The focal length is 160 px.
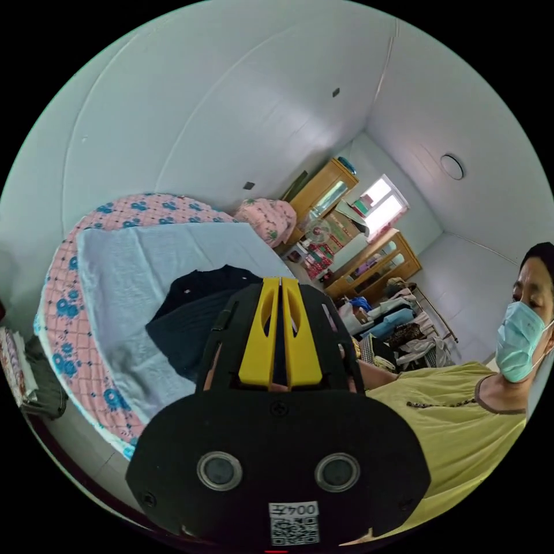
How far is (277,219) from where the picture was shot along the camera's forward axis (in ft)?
6.055

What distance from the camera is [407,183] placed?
8.242 ft

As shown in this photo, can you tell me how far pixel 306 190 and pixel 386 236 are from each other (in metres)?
1.861

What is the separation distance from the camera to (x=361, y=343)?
5.030 feet

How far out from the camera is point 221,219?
1.035 meters

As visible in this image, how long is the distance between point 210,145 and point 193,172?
0.216 meters

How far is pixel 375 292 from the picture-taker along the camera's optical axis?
3.267 meters

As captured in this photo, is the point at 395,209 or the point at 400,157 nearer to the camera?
the point at 400,157

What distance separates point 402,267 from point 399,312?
63.35 inches

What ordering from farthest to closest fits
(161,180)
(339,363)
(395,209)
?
(395,209)
(161,180)
(339,363)

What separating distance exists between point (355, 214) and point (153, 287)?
3.076 metres

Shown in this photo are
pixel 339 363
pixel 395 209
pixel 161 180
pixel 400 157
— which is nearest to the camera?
pixel 339 363

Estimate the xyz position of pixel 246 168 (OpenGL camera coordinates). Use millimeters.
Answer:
(-294, 1035, -1272)

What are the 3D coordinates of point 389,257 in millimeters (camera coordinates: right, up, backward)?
(2317, 489, -2924)

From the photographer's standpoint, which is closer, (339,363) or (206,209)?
(339,363)

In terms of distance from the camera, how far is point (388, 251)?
2.969 metres

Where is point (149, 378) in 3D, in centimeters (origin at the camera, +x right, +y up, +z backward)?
(-34.6, -26.2, -30.6)

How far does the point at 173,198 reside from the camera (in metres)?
0.815

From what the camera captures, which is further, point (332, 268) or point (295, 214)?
point (332, 268)

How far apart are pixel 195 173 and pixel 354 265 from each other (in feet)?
10.951

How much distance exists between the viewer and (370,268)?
3.280m

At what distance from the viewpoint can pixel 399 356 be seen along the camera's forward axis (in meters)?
1.418

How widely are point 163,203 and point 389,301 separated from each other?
2.745 metres
